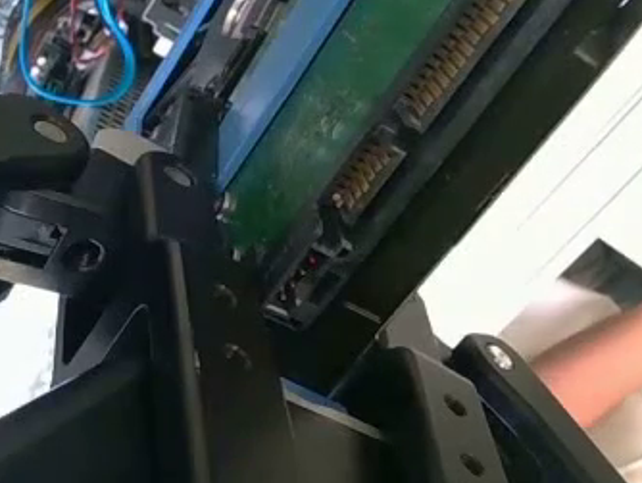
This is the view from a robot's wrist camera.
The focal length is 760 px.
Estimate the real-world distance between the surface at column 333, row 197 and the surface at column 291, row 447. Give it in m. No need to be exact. 0.05
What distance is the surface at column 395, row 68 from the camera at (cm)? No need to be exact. 11
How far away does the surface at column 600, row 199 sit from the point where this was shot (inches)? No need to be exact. 21
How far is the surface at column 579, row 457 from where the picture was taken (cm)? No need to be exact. 11
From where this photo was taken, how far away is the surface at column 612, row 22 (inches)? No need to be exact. 4
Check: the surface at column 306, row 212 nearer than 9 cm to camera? no
